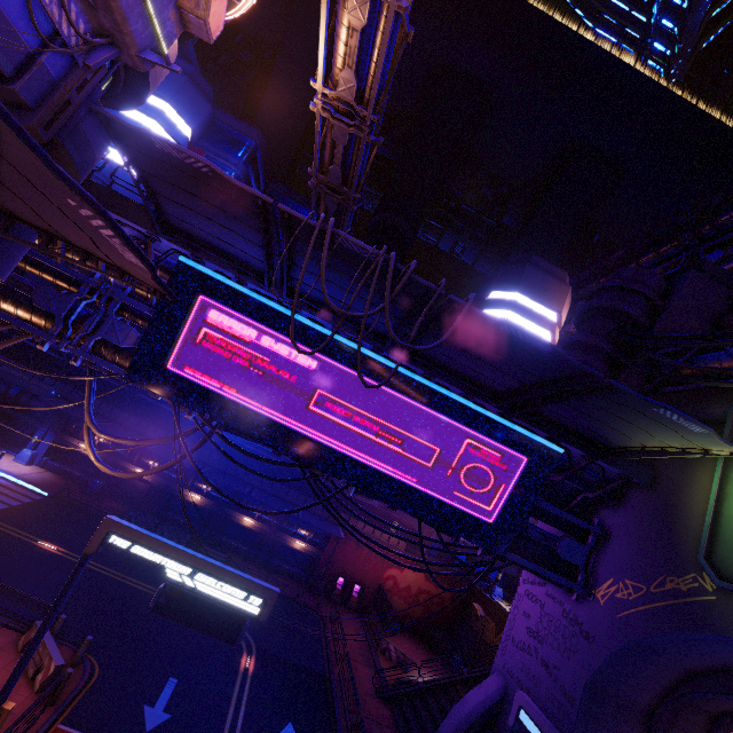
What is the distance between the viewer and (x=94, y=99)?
7.69 metres

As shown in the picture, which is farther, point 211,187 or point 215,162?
point 215,162

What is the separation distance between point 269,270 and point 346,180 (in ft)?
38.3

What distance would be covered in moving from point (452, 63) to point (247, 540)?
70.7m

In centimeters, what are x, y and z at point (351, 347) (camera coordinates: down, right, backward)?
(-61, -50, -1191)

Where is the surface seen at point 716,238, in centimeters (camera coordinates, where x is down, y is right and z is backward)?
(-1238, 3392, -3553)

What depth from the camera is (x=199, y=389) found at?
39.0ft

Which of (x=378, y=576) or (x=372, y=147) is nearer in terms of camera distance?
(x=372, y=147)

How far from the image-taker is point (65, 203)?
3.76 meters

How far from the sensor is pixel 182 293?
11539mm

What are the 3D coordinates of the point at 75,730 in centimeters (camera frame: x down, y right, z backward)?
(1202, -964, -1212)

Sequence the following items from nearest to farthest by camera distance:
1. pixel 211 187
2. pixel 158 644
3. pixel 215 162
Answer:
pixel 211 187 < pixel 158 644 < pixel 215 162

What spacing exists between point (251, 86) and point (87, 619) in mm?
76101

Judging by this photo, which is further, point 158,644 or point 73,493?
point 73,493

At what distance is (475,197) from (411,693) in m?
71.6

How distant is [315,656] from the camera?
22.6 meters

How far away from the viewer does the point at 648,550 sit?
1216 cm

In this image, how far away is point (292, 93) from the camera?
200 ft

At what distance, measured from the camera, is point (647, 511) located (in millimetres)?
12812

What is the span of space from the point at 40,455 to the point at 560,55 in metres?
81.0

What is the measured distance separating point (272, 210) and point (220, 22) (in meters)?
3.95

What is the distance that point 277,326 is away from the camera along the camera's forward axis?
11.8 metres

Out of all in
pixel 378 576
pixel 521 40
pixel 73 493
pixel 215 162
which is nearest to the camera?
pixel 73 493
